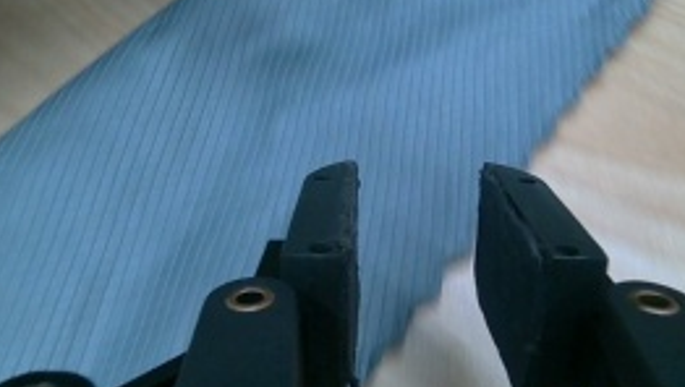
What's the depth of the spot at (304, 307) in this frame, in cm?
7.6

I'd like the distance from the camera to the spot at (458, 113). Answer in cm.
15.7

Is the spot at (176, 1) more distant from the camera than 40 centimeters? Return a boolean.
False

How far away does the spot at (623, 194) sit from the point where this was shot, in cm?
14.0

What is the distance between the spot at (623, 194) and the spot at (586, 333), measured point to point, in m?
0.079

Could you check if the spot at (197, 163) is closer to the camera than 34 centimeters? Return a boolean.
True

